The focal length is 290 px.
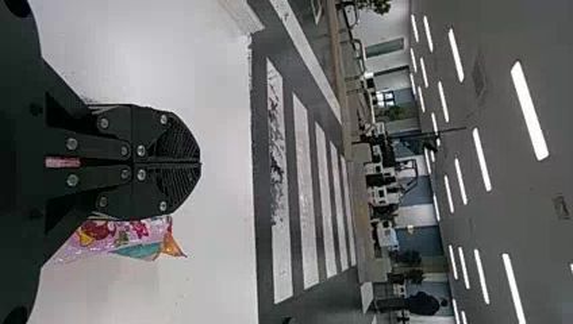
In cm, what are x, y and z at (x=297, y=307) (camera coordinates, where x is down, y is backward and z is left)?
(137.4, -273.8, -6.4)

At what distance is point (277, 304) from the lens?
236.1 cm

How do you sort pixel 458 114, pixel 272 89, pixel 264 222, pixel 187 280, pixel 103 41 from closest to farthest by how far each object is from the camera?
1. pixel 103 41
2. pixel 187 280
3. pixel 264 222
4. pixel 272 89
5. pixel 458 114

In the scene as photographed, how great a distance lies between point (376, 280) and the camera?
6008 millimetres

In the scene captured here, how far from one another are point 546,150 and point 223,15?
410.6cm

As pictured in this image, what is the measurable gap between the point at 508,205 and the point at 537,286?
1.23m

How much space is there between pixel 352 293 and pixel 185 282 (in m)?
5.35

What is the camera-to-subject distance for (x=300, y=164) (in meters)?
3.49

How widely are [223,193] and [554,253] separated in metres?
4.61

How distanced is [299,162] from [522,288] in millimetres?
4387

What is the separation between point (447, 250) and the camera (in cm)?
1220.1

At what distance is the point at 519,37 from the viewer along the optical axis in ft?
11.92

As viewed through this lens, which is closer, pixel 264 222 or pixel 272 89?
pixel 264 222

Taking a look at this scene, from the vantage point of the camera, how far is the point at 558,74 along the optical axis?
293.7 centimetres

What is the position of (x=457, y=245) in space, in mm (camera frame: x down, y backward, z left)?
(2893, -9980, -5695)

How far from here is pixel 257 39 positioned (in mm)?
2782

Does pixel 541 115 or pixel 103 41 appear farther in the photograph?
pixel 541 115

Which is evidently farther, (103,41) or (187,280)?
(187,280)

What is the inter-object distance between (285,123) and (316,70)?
2.34 metres

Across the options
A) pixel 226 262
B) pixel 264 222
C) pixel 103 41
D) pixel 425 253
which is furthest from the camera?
pixel 425 253

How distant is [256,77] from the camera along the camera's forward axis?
2.62 meters

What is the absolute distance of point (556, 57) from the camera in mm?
2951

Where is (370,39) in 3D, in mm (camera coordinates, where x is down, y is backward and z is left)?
(-5538, -13360, -3647)
